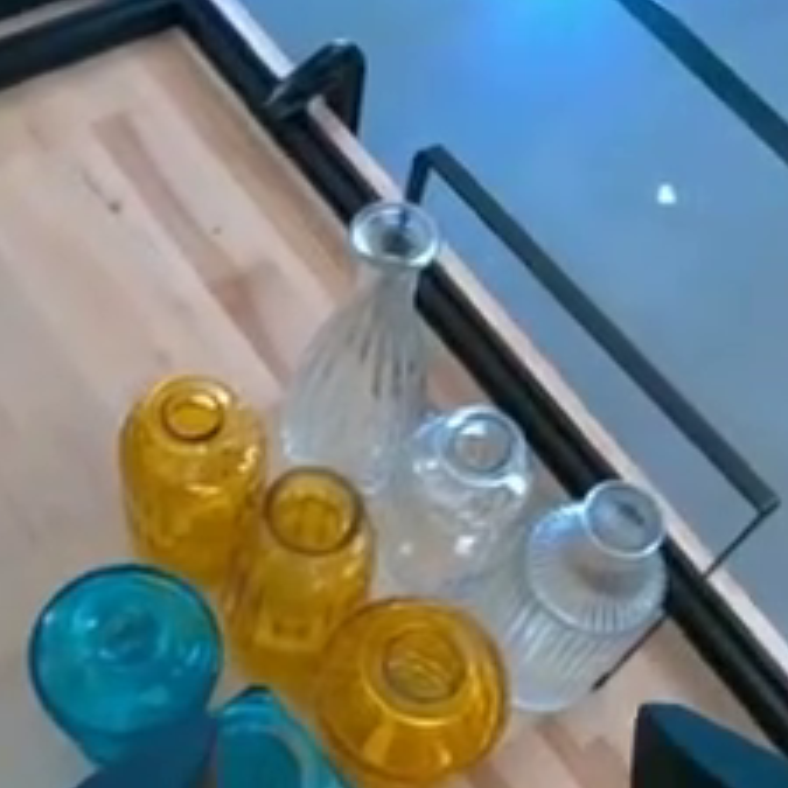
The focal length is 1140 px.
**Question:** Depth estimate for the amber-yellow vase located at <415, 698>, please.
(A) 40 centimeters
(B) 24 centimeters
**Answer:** A

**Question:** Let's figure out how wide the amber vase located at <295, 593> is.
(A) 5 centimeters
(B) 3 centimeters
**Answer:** A

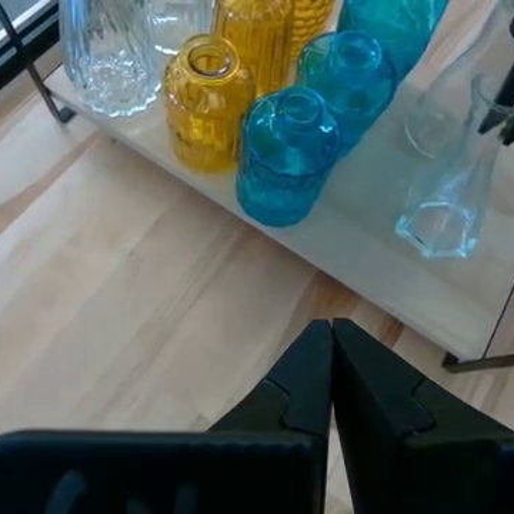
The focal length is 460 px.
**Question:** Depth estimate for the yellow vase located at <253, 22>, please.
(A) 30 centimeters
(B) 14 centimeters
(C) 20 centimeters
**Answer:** A

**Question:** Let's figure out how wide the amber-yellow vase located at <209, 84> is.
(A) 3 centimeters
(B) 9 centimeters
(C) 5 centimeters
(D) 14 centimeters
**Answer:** C

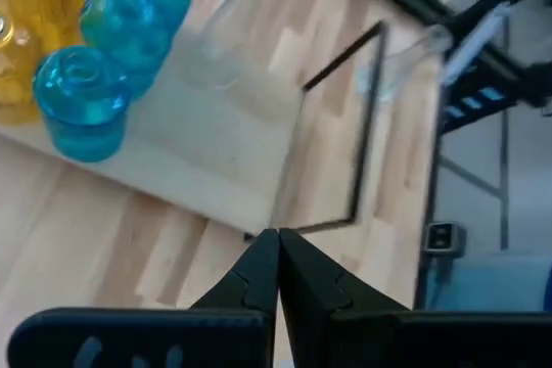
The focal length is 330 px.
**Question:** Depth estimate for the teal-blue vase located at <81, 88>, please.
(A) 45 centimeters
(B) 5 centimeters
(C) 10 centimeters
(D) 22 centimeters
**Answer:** D

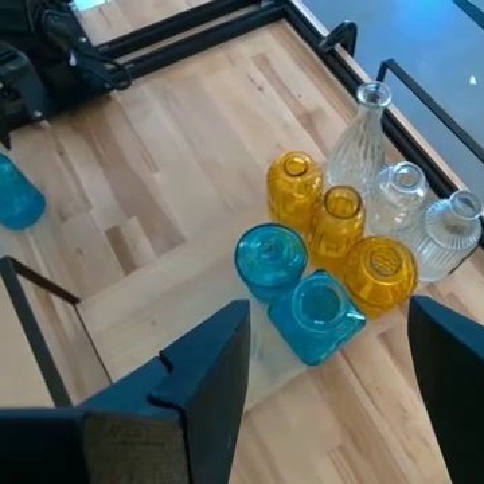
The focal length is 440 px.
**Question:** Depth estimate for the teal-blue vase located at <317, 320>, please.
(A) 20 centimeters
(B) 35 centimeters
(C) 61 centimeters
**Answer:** B

